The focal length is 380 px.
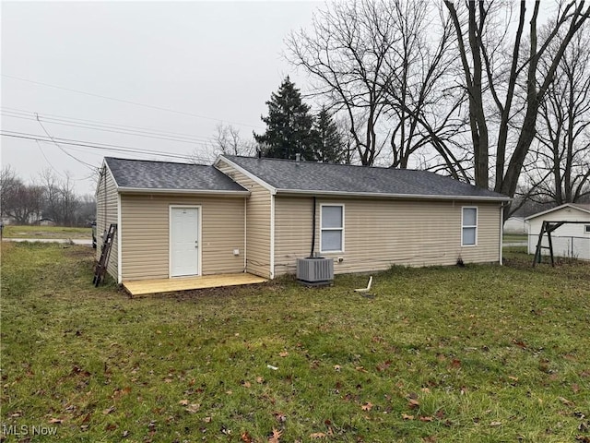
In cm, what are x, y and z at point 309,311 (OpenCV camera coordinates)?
(26, 164, 690)

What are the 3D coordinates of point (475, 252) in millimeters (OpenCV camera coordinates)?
(6397, 1096, 13438)

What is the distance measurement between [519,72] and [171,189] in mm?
15803

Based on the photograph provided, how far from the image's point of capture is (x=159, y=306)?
7098 millimetres

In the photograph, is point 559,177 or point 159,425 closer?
point 159,425

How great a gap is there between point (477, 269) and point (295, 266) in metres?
6.55

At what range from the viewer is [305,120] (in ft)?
91.6

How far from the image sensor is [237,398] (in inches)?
144

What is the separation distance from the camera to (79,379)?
3.99 m

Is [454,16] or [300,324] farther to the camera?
[454,16]

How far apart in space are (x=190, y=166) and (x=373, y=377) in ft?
30.7

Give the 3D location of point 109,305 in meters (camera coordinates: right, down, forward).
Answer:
(-3.51, 1.59, 7.15)

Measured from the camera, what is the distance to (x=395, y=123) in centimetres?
2389

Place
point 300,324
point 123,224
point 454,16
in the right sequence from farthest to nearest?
point 454,16
point 123,224
point 300,324

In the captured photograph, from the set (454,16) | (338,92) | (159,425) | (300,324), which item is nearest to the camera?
(159,425)

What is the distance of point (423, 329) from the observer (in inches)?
230

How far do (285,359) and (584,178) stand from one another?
1036 inches

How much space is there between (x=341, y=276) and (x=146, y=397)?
7.45m

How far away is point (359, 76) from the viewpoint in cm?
2033

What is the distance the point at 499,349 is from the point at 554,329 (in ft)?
5.39

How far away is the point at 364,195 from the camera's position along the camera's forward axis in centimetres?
1066

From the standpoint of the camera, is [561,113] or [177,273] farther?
[561,113]

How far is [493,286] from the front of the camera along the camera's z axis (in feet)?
31.4
